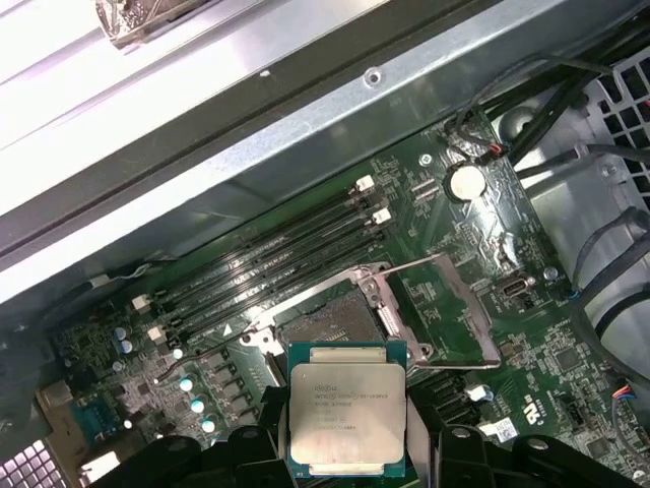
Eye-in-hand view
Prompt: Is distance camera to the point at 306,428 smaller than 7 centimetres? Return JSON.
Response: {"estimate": false}

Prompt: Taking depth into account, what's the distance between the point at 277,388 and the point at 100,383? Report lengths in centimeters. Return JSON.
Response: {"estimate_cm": 17.2}

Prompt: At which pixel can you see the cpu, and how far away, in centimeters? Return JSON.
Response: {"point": [346, 415], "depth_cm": 14.5}

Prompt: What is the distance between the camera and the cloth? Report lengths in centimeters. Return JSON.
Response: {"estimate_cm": null}

